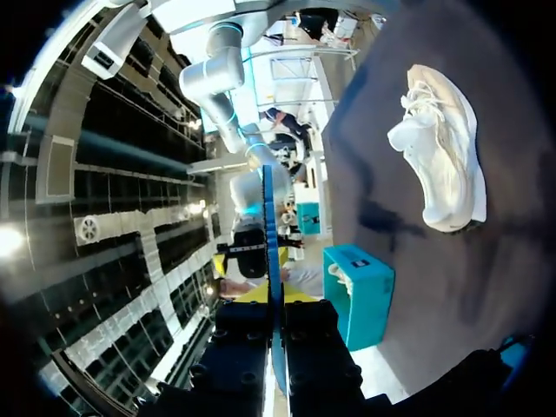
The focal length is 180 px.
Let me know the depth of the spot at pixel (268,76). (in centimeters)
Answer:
Maybe 272.9 cm.
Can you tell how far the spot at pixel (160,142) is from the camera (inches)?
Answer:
Looks like 179.1 in.
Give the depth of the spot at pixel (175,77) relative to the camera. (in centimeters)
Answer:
417.2 cm from the camera.
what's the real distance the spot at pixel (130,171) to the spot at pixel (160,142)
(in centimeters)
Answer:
I'd say 150.4 cm.
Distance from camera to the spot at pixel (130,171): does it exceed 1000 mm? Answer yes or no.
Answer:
yes
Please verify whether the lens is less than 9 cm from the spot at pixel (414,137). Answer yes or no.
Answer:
no
